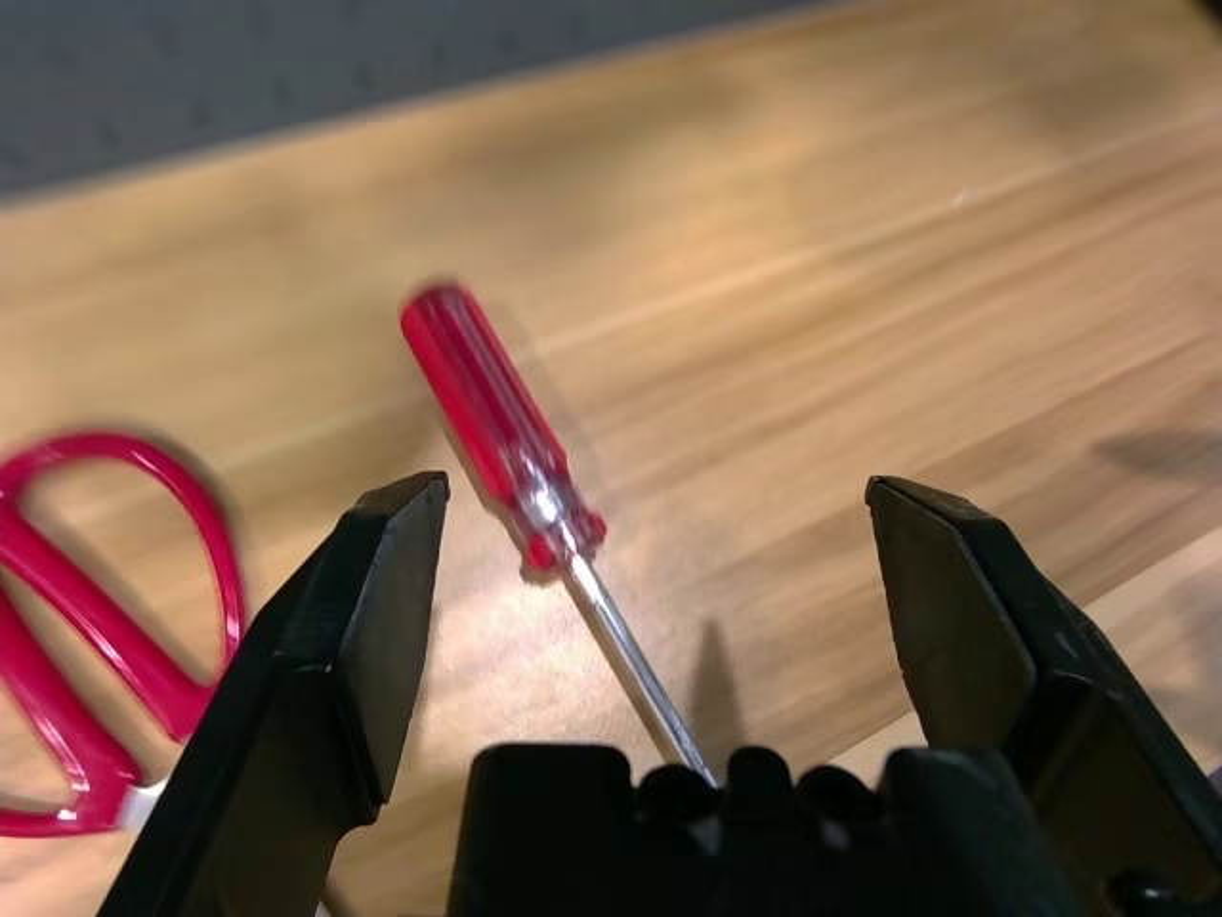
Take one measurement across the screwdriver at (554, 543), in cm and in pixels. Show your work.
Physical size ≈ 2.4 cm
Opposite edges: (523, 561), (601, 516)
Size in the image = √((601 − 523)² + (561 − 516)²) = 90 px
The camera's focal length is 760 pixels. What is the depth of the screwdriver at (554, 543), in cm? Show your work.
Depth = focal length × physical size ÷ size in the image = 760 × 2.4 ÷ 90 = 20.3 cm
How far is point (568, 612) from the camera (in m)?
0.199
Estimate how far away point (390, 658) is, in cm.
9.7
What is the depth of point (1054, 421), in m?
0.239
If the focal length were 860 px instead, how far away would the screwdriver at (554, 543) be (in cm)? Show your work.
Depth = focal length × physical size ÷ size in the image = 860 × 2.4 ÷ 90 = 22.9 cm
